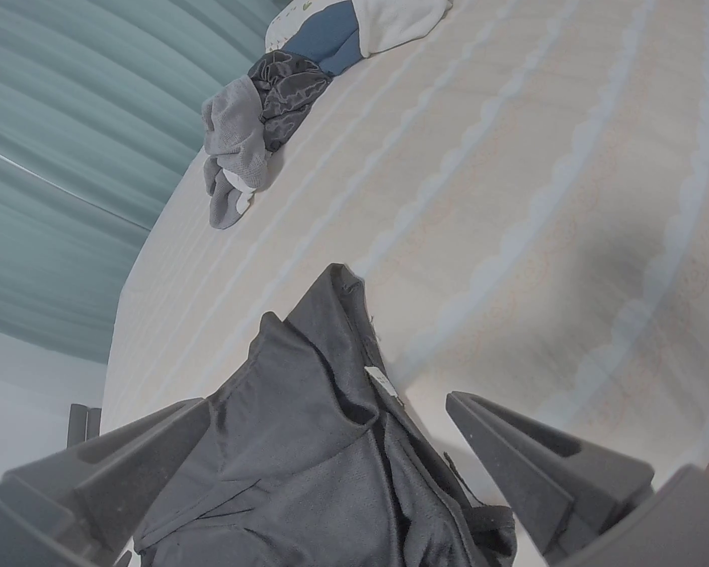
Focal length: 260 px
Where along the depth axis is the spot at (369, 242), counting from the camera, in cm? approx. 20.9cm
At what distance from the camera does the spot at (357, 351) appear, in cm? approx. 16.8cm
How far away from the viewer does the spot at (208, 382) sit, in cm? approx. 28.6cm
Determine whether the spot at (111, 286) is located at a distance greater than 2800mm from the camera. nope
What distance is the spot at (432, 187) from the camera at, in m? approx. 0.190m
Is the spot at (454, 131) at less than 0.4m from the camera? yep
